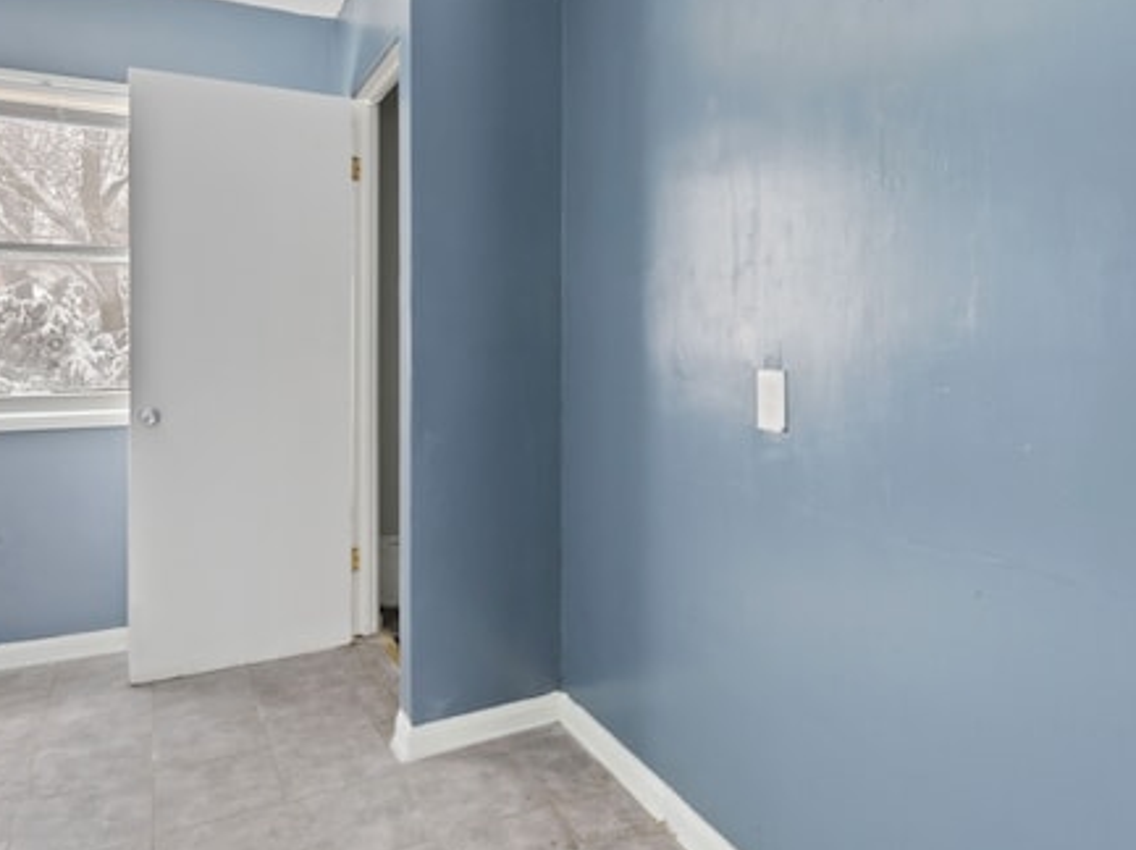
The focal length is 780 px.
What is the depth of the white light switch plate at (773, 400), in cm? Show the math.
Edges: (771, 367), (771, 433)
True span: about 13.7 cm
Span in the image = 433 - 367 = 66 px
Depth = focal length * true span / span in the image = 780 * 13.7 / 66 = 161.9 cm
